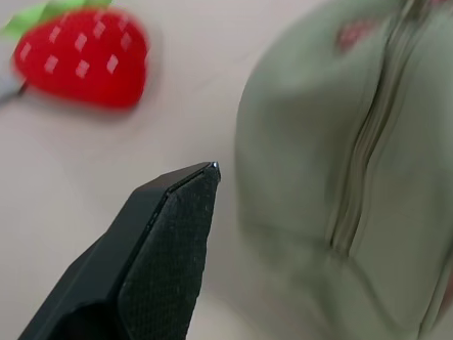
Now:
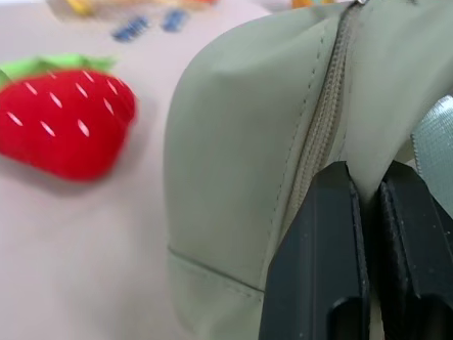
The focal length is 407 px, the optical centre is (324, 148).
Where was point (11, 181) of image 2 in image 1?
[58, 117]
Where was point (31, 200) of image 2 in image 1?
[81, 131]
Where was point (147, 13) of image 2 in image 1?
out of view
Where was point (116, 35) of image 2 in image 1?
out of view
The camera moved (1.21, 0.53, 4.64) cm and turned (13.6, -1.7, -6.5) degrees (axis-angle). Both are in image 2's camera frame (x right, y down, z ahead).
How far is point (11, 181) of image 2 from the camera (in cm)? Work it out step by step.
In image 1: (58, 117)
Lens distortion: too large to triangulate
Depth ≈ 25.5 cm
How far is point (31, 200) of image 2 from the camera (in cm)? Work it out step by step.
In image 1: (81, 131)
Lens distortion: too large to triangulate
Depth ≈ 24.6 cm
